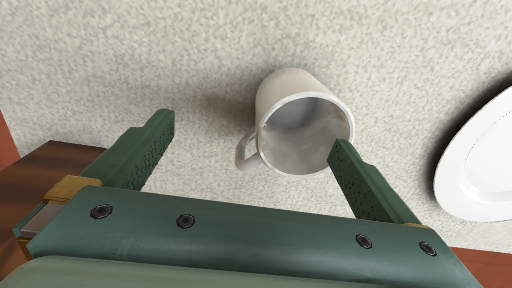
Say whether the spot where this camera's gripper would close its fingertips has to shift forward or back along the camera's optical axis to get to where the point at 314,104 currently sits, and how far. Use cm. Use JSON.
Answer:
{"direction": "forward", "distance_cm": 10.2}

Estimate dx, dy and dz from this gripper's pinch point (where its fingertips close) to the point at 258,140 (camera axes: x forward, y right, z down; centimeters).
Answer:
(2.1, 0.2, 0.2)

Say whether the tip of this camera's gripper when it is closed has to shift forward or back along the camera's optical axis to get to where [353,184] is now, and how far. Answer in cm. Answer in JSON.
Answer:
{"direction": "back", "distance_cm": 2.9}

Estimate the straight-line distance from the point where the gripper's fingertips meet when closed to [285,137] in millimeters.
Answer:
103

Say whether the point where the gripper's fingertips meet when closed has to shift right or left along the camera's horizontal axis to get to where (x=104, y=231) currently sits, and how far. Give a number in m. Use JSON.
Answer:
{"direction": "left", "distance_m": 0.035}

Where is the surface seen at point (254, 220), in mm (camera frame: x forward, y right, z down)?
(62, 0, 22)

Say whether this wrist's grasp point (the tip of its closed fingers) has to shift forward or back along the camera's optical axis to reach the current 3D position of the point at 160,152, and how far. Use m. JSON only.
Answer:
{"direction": "back", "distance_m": 0.027}

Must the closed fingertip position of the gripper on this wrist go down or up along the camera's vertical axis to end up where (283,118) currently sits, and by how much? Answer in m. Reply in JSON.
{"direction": "up", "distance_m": 0.026}

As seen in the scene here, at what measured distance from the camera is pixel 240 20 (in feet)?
0.704

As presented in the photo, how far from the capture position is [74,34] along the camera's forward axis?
218 mm

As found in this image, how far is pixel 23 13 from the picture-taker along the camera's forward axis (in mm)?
208

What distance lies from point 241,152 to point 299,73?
9.7cm

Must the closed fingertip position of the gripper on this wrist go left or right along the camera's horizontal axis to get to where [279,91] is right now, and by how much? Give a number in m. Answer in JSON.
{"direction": "right", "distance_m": 0.019}

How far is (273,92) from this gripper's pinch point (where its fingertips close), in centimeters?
5.1

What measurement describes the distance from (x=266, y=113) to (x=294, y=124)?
0.366ft

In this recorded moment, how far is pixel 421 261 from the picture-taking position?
0.200 ft

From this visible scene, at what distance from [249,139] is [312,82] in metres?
0.098

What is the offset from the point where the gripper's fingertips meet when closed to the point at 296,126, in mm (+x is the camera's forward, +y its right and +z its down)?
(116, 50, -17)

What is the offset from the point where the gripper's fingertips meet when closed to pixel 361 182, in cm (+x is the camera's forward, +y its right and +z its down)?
(-3.5, 5.7, 2.6)

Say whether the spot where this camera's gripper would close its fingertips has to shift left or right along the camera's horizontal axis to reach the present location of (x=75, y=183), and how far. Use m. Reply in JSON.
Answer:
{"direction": "left", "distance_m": 0.060}
